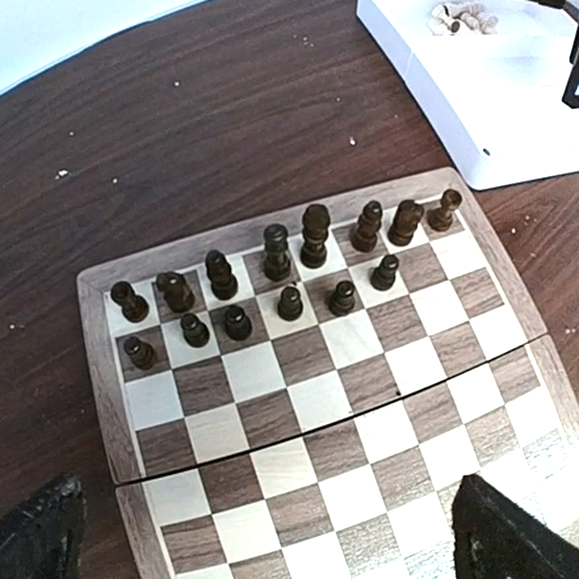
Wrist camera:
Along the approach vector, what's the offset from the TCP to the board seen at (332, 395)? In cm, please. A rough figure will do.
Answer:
13 centimeters more.
